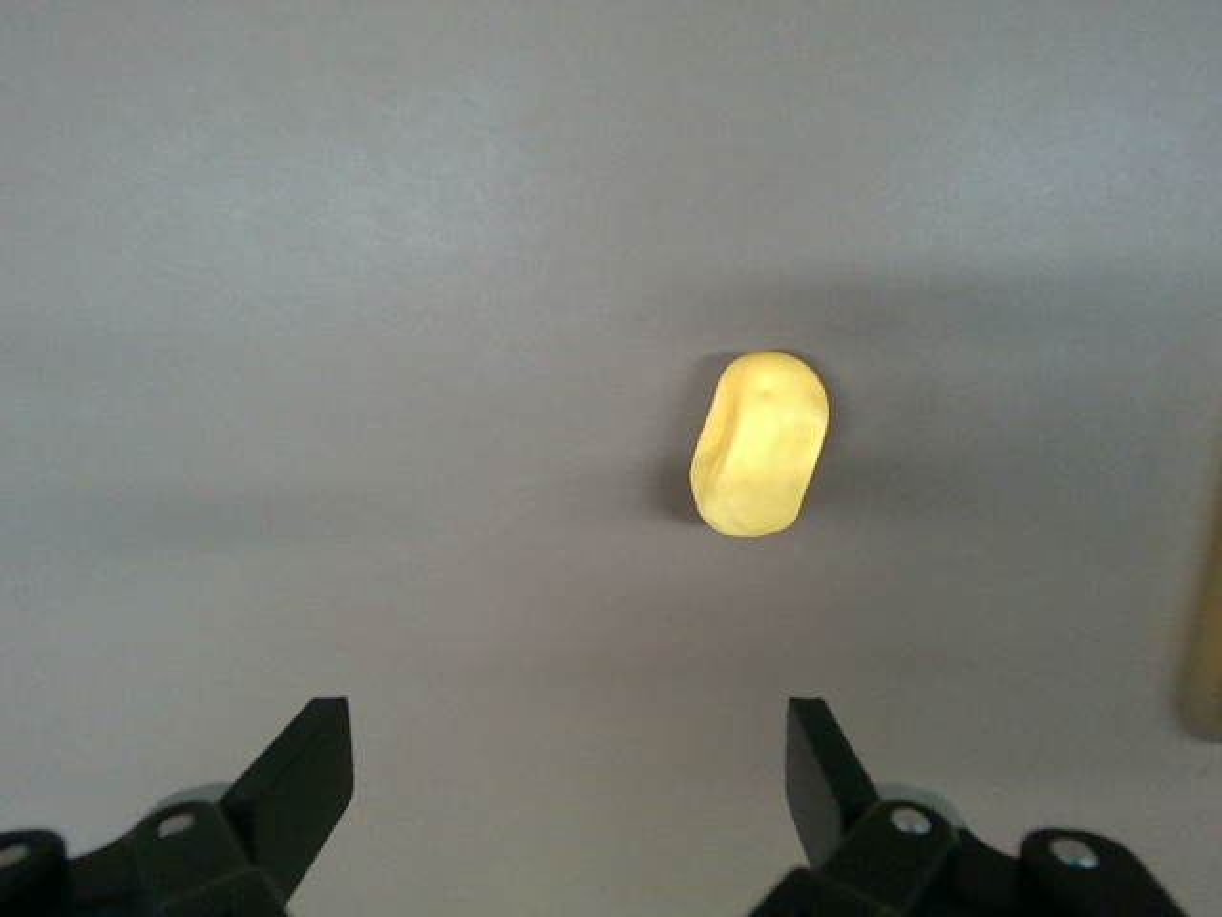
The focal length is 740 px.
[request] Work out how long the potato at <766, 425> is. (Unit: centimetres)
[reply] 8.6 centimeters
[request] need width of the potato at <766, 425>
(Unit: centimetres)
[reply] 5.4 centimeters
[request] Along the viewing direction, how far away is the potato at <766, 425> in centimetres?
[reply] 32.7 centimeters
